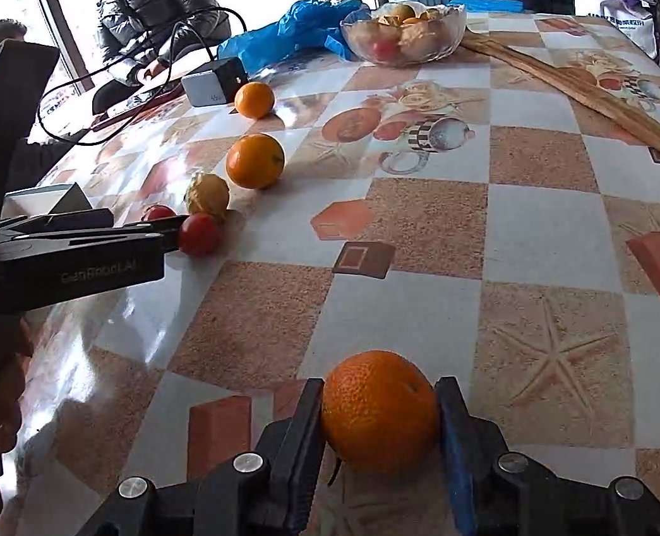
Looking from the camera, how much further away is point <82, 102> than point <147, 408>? Around 52.8 inches, I think.
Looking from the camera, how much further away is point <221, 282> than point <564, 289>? Around 2.0 inches, I think.
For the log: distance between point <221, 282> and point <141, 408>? I get 2.8 inches.
